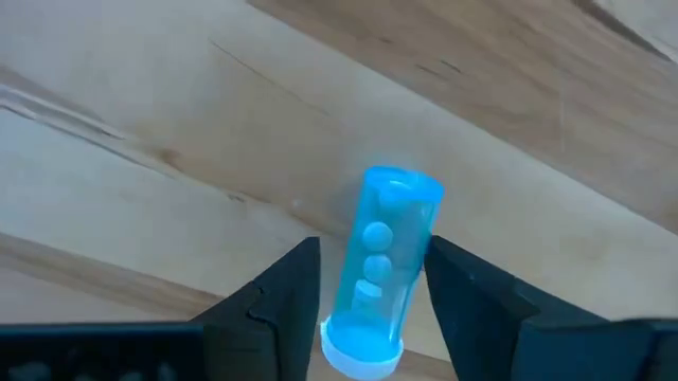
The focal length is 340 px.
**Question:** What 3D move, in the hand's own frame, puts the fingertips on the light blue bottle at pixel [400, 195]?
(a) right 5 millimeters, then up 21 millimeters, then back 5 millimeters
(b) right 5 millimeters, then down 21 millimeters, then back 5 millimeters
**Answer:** a

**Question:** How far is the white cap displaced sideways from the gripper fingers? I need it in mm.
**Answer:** left 8 millimeters

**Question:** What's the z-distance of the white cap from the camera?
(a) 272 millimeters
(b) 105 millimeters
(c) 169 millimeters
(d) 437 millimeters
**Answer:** b

